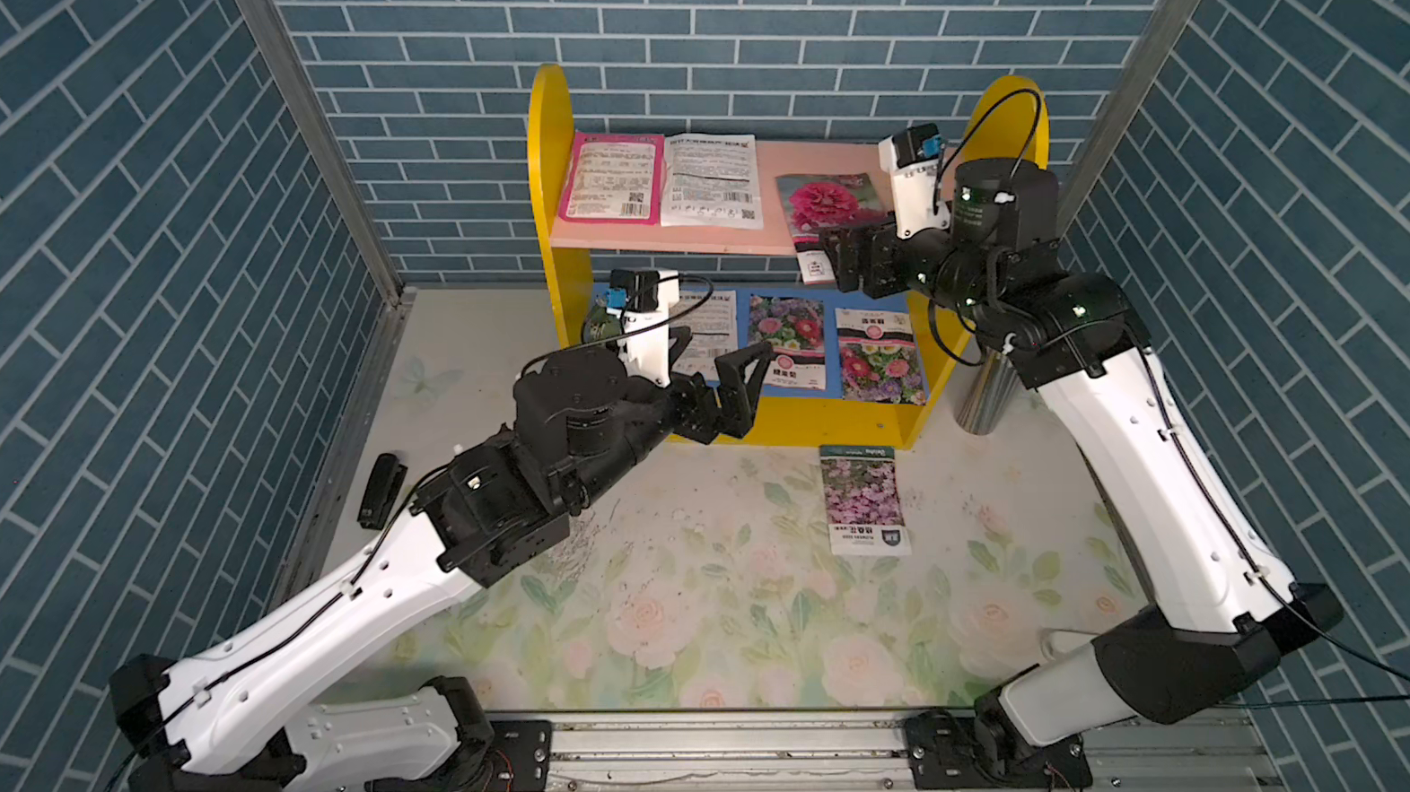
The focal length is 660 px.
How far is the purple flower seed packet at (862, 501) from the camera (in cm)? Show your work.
Opposite edges: (825, 505), (900, 497)
True size: about 11.0 cm
Size in pixels = sqrt((900 - 825)^2 + (505 - 497)^2) = 75 px
Distance from the camera = focal length * true size / size in pixels = 660 * 11.0 / 75 = 96.8 cm
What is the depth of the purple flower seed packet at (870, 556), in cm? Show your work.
Opposite edges: (831, 555), (910, 556)
True size: about 10.8 cm
Size in pixels = sqrt((910 - 831)^2 + (556 - 555)^2) = 79 px
Distance from the camera = focal length * true size / size in pixels = 660 * 10.8 / 79 = 90.2 cm
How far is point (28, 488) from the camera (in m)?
0.566
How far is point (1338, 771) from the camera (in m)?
0.679
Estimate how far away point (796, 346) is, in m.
0.961
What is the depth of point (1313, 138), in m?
0.697
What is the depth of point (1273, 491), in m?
0.742
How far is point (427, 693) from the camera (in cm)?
64.1
